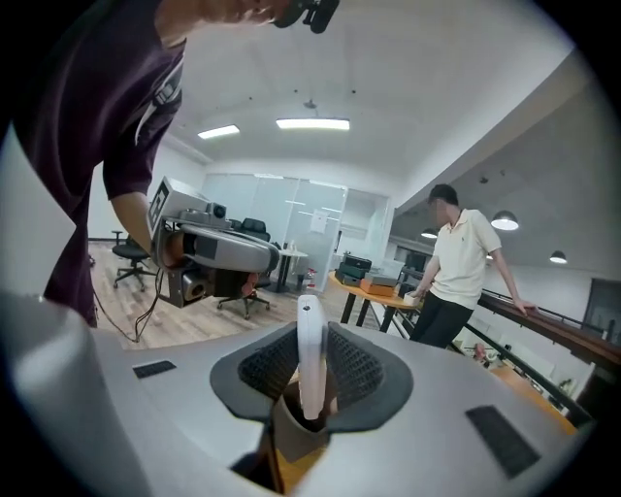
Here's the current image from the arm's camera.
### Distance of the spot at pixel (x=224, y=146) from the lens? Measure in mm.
3850 mm

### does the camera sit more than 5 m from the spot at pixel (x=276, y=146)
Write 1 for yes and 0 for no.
0

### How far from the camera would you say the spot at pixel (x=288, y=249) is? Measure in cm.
323.6 cm

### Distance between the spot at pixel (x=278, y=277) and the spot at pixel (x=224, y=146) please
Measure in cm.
466.7 cm

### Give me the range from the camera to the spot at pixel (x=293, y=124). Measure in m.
2.125 m

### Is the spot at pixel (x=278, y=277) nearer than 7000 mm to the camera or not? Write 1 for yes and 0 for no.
1

